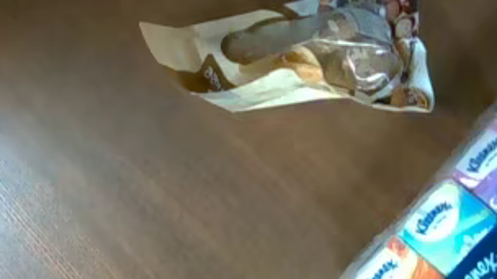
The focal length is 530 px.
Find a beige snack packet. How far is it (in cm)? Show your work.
Position in the image: (331, 48)
Edge pixels: (187, 88), (417, 39)
Span in the image = √((417 - 187)² + (88 - 39)²) = 235 px
True span ≈ 17.3 cm
Distance from the camera = focal length · true span / span in the image = 530 · 17.3 / 235 = 39.0 cm
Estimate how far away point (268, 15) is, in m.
0.438
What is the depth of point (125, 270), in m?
0.440
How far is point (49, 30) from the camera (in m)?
0.469
